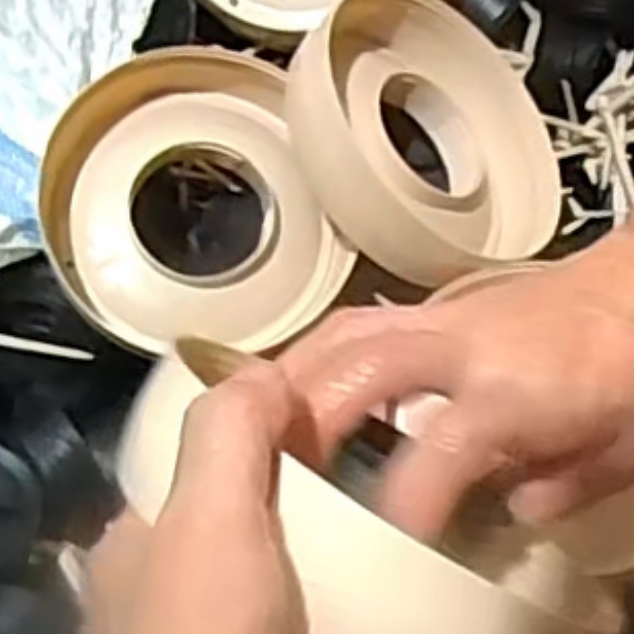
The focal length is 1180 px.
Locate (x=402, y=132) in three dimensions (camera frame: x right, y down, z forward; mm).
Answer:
(49, -105, 683)

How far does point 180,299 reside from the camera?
1.960ft

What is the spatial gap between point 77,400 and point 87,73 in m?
0.169

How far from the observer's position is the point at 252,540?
0.873ft

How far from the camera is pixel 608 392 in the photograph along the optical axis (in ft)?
1.117

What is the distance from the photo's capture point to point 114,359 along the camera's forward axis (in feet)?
2.026

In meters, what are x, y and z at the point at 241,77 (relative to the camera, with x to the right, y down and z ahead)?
(-0.039, -0.123, 0.618)

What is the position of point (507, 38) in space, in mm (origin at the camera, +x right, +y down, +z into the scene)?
(116, -169, 731)

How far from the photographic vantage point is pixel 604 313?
1.146ft

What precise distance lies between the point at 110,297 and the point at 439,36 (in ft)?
0.742

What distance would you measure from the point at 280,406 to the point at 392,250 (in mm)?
284

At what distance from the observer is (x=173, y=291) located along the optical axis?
59.7cm

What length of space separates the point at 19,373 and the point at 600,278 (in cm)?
35.0

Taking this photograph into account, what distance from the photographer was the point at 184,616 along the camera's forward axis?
254 mm

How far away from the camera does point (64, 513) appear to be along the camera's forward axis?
57.7cm

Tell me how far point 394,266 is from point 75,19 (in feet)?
0.705

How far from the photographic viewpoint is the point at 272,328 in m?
0.603
